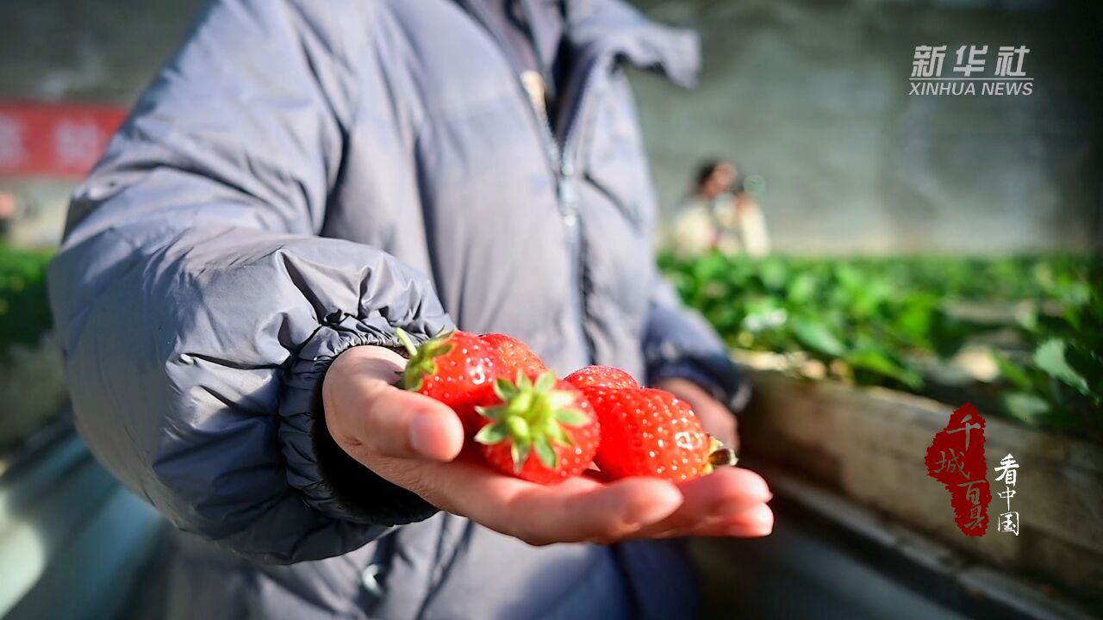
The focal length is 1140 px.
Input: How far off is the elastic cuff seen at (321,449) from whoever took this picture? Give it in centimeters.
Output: The depth is 38.5 cm.
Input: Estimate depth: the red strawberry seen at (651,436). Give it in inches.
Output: Somewhere near 14.5 in.
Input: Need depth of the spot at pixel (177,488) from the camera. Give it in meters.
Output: I'd say 0.390 m.
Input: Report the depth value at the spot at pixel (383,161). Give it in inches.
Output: About 20.3 in from the camera.
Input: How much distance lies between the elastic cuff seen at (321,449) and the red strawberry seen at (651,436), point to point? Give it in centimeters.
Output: Roughly 11.1 cm in a straight line.
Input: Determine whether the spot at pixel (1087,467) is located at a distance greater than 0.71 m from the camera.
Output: no
